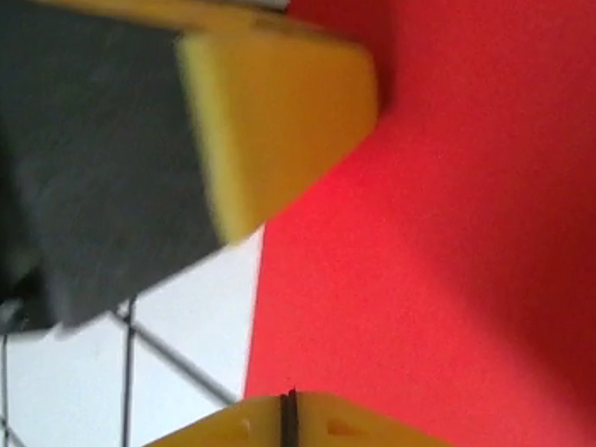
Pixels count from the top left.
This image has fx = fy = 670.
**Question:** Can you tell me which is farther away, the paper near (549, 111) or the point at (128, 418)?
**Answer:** The point at (128, 418).

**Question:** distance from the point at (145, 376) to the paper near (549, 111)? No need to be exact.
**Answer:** 150 millimetres.

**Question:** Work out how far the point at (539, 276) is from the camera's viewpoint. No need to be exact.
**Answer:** 112 millimetres.

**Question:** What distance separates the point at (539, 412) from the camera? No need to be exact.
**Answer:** 117 millimetres.

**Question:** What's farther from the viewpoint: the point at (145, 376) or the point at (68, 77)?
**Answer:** The point at (145, 376).

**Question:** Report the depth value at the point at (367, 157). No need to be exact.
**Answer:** 133 millimetres.

